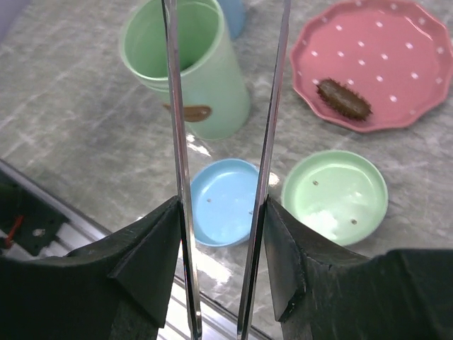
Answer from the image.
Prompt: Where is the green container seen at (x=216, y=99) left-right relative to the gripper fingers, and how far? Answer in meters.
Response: 0.013 m to the left

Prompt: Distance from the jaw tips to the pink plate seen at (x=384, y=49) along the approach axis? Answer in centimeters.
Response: approx. 27.5 cm

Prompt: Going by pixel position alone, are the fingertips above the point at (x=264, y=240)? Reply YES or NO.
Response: YES

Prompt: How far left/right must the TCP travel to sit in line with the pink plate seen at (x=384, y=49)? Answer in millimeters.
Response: 205 mm to the right

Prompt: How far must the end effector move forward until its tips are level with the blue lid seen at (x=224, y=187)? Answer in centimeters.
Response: approx. 13.5 cm

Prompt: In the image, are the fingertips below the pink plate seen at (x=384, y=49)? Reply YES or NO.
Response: YES

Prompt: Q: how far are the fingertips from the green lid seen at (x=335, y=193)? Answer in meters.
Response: approx. 0.224 m

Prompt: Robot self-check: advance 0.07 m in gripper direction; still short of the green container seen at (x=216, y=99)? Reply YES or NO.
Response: YES

